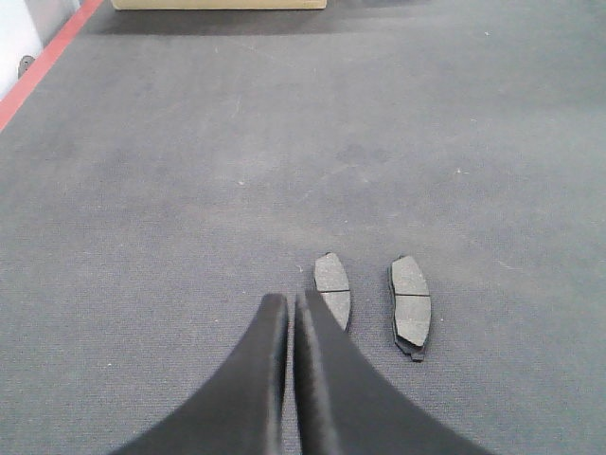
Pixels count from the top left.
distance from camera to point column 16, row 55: 849mm.
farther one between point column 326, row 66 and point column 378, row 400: Point column 326, row 66.
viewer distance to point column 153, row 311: 452mm.
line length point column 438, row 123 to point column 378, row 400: 640mm.
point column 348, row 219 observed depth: 533mm.
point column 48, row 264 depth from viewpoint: 497mm.
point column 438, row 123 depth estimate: 664mm.
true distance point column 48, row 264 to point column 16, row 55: 544mm.
